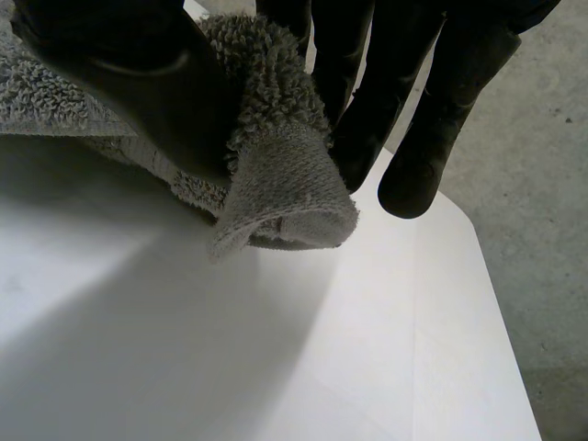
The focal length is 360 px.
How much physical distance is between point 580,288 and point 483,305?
1.356 ft

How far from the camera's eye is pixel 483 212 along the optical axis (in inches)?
25.94

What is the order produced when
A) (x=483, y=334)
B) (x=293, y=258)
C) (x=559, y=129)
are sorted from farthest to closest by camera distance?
(x=559, y=129) → (x=483, y=334) → (x=293, y=258)

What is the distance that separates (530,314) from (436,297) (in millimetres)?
519

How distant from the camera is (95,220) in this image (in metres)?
0.173

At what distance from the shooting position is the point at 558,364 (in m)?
0.733

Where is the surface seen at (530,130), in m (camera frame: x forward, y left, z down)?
(0.584, -0.390, -0.141)

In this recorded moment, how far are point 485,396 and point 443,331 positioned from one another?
54 millimetres

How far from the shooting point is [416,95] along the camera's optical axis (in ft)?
2.004

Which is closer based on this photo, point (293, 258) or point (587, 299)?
point (293, 258)

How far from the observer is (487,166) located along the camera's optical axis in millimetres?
626

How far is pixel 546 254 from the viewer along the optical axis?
2.146 feet

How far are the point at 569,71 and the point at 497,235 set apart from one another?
0.287m

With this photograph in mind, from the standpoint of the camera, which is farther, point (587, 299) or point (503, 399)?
point (587, 299)

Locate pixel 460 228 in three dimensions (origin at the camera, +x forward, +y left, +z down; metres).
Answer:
(0.559, -0.263, 0.017)

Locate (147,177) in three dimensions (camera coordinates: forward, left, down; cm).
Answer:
(21.4, 8.5, -2.4)

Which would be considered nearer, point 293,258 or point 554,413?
point 293,258

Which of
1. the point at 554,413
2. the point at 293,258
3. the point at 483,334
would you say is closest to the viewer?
the point at 293,258

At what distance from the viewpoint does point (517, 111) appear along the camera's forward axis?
22.79 inches

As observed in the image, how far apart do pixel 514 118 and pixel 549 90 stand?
0.194ft

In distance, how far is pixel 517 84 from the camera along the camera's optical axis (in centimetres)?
56.4

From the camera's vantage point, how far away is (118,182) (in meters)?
0.198
